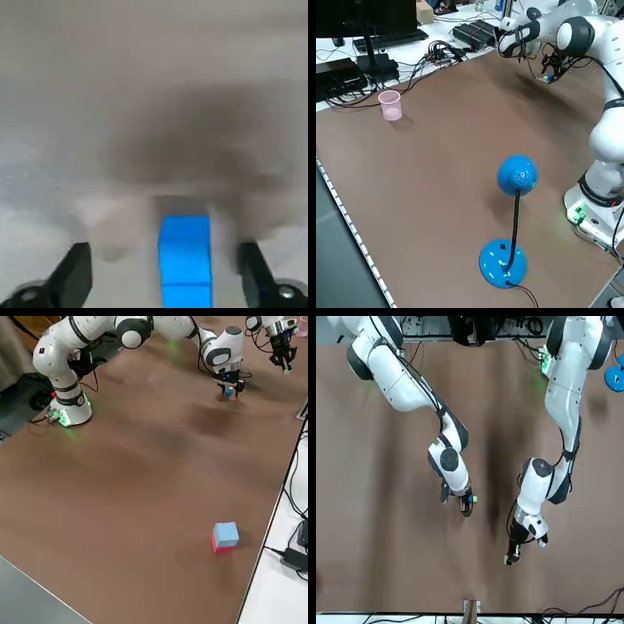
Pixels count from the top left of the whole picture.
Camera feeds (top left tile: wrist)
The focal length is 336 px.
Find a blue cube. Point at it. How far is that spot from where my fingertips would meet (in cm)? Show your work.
Where the fingertips would meet: at (167, 250), depth ≈ 15.6 cm
Blue cube: at (186, 258), depth ≈ 12.0 cm
Forward = object depth − fingertip depth = 12.0 − 15.6 = -3.6 cm
Right of the fingertips ≈ 0.9 cm
Down from the fingertips ≈ -0.9 cm
Straight-line distance = √(forward² + right² + down²) = √((-3.6)² + 0.9² + (-0.9)²) = 3.8 cm
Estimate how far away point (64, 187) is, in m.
0.146
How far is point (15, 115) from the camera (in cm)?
13.9
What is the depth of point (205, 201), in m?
0.142
